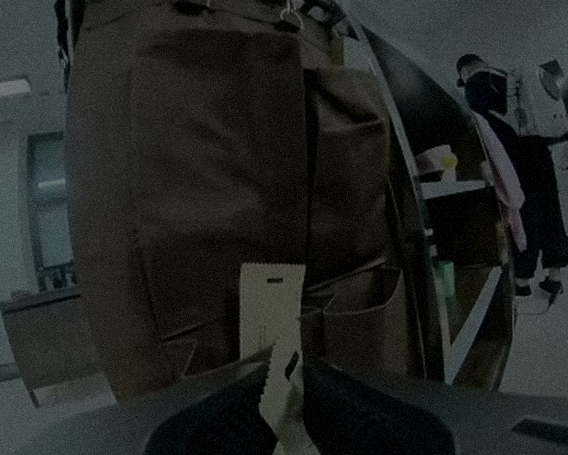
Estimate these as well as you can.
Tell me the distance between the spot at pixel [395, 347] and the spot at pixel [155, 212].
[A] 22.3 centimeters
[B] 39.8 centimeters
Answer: A
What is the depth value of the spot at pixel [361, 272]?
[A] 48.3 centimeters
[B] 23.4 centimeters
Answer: B
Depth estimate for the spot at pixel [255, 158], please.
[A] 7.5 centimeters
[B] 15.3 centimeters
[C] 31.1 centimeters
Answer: B
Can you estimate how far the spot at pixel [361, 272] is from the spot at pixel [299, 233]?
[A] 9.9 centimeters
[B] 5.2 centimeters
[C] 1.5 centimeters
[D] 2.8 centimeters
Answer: A
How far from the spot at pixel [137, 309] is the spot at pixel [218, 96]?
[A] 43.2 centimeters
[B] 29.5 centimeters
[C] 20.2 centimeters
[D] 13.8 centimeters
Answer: D
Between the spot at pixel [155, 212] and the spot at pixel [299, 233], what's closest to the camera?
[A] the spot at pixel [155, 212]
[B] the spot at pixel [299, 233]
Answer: A
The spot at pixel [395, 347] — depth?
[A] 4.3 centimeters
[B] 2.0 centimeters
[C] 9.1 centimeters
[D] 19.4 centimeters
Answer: D
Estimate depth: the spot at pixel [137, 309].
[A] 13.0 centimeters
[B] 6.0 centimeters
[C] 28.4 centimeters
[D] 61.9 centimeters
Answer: A
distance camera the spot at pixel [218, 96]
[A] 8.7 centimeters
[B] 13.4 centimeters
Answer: B
